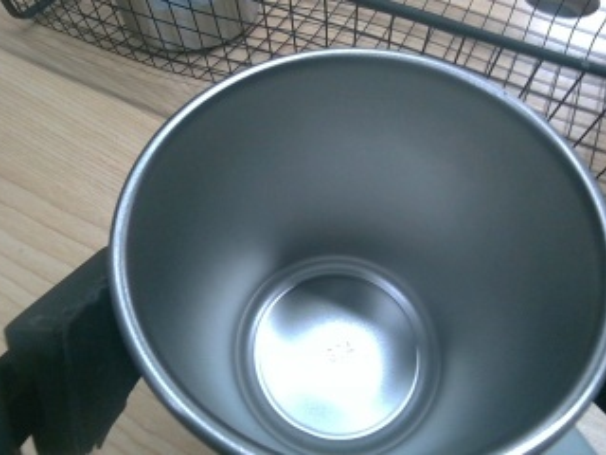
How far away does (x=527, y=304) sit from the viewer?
79mm

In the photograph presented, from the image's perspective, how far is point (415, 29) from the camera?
254 millimetres

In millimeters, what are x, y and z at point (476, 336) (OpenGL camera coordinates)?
(38, -24, -90)

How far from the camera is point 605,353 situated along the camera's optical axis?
0.057 m

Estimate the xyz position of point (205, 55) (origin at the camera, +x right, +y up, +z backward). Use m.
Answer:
(-0.058, 0.103, -0.248)

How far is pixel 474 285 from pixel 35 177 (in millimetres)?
210

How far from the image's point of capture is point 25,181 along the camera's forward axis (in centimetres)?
20.6

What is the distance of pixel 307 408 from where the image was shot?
0.327 ft

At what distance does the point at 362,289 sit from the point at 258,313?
0.098 ft

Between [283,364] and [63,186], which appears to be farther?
[63,186]

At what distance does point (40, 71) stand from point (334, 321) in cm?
24.5

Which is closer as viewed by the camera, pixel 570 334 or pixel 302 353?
pixel 570 334

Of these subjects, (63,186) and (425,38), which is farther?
(425,38)

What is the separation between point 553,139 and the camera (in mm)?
72

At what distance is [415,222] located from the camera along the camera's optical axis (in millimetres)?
99

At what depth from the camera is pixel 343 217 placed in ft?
0.346

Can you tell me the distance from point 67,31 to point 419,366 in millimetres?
292

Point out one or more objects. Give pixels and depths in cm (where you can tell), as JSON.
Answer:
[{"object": "basket wall", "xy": [499, 48]}, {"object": "empty cup", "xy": [366, 236], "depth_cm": 10.9}]
